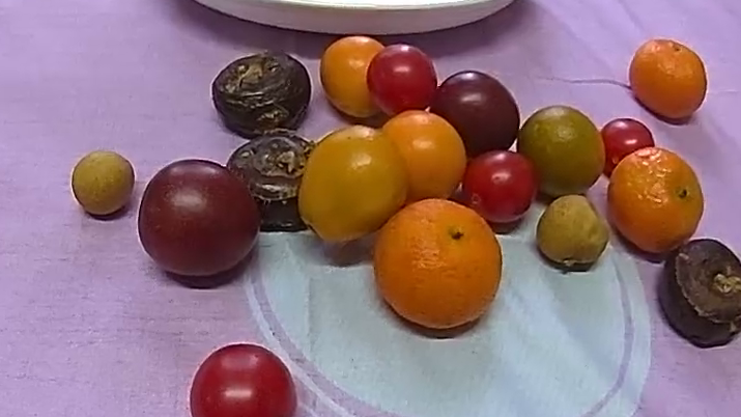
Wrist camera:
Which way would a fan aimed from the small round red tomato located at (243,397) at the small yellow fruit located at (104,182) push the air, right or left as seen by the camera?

left

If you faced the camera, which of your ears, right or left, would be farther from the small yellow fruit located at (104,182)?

left

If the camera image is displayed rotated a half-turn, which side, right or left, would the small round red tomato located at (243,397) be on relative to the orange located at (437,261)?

right

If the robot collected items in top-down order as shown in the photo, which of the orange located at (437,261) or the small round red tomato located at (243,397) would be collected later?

the small round red tomato

